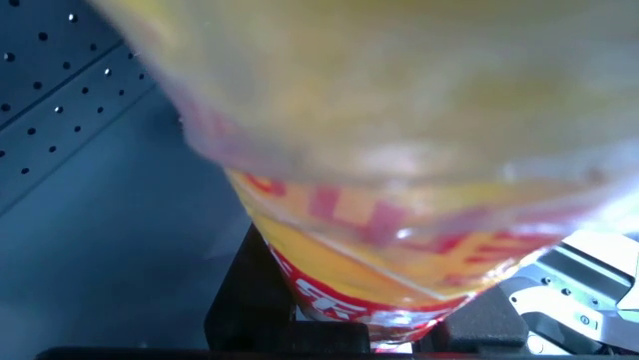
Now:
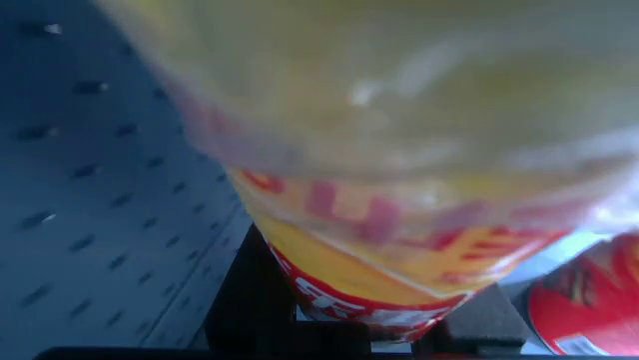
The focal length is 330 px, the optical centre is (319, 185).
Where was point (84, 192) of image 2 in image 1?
out of view
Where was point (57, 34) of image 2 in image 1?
out of view
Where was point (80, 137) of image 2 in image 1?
out of view
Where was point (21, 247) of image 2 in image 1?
out of view
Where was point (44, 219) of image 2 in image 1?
out of view
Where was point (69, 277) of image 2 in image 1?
out of view
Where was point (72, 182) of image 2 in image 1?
out of view
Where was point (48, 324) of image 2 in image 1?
out of view
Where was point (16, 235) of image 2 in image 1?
out of view
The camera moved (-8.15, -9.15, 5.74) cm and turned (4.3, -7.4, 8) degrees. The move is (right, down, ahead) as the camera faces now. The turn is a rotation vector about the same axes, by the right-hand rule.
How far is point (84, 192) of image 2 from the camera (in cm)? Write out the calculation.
Match in image 1: out of view, so can't triangulate
Depth by eye ≈ 14.4 cm
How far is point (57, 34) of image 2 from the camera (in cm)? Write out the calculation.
Match in image 1: out of view, so can't triangulate
Depth by eye ≈ 11.7 cm
